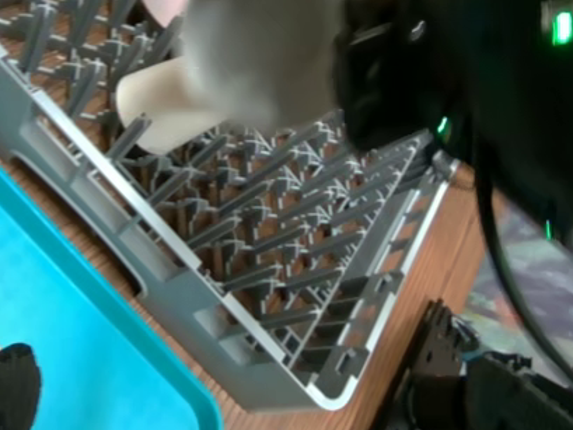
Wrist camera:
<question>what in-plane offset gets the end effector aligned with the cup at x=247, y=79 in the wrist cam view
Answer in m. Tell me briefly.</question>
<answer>About 0.006m to the left and 0.014m up.</answer>
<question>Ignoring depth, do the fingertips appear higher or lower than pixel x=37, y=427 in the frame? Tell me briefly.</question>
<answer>The fingertips are higher in the frame.</answer>
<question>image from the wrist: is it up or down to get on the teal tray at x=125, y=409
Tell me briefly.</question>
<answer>Looks like down.</answer>
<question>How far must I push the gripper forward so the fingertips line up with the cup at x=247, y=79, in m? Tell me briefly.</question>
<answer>0.250m from the fingertips.</answer>
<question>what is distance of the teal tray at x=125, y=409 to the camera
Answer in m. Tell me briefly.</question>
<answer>Approximately 0.359m.</answer>
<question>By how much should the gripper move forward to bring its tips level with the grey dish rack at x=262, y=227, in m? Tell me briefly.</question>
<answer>Approximately 0.354m.</answer>
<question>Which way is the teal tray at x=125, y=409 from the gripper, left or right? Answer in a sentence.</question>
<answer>That's left.</answer>
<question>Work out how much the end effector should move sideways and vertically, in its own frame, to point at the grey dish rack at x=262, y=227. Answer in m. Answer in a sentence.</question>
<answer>It's 0.007m to the right and 0.159m down.</answer>
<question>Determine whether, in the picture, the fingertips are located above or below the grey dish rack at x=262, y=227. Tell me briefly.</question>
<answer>In the picture, the fingertips are below the grey dish rack at x=262, y=227.</answer>
